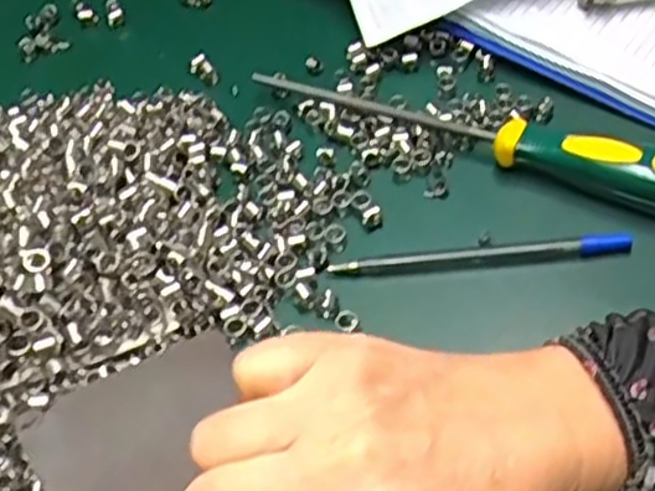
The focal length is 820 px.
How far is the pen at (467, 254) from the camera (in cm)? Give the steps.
Opposite edges: (325, 267), (632, 242)
True size across the line of sight: about 14.5 cm
Size in pixels = sqrt((632 - 325)^2 + (267 - 242)^2) = 308 px
Distance from the camera = focal length * true size / size in pixels = 820 * 14.5 / 308 = 38.6 cm
